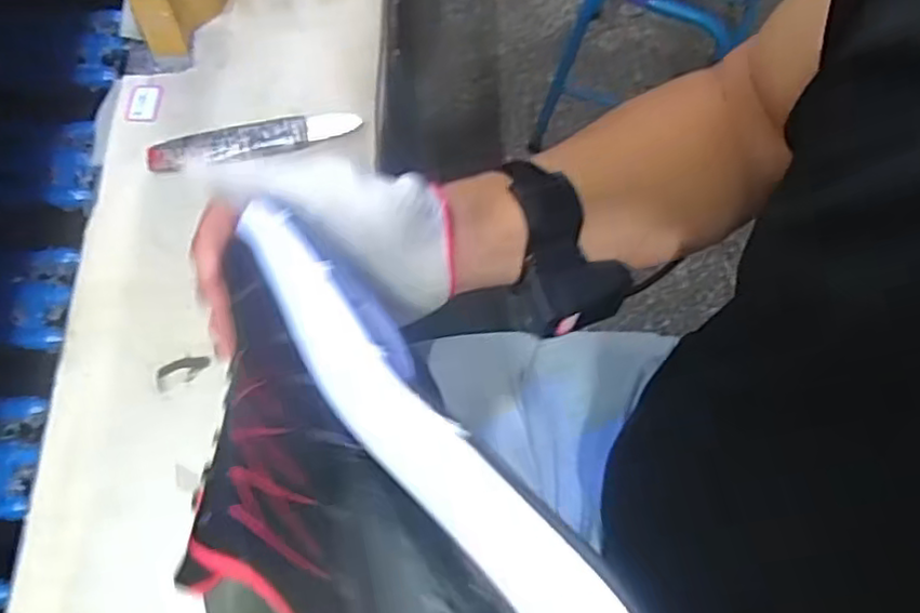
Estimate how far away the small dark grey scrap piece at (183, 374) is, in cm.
49.6
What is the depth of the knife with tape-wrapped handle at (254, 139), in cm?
55.4
